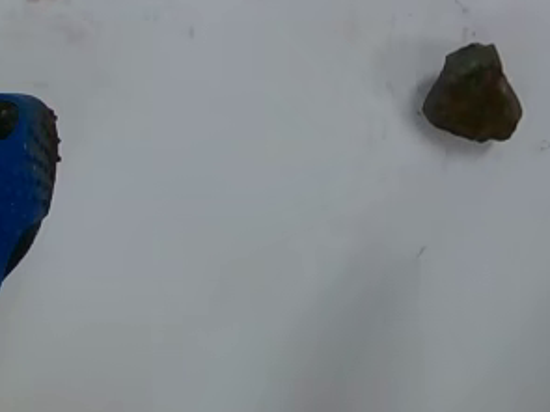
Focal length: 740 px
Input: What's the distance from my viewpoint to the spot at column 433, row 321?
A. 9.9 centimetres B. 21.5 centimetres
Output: B.
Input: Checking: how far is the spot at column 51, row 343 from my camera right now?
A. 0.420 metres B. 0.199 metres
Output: B.
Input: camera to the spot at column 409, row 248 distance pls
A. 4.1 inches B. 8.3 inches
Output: B.
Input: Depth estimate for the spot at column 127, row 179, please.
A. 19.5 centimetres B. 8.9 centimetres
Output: A.
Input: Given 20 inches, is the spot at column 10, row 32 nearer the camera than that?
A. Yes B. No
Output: A.
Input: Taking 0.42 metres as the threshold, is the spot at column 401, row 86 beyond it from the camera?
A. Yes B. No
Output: B.
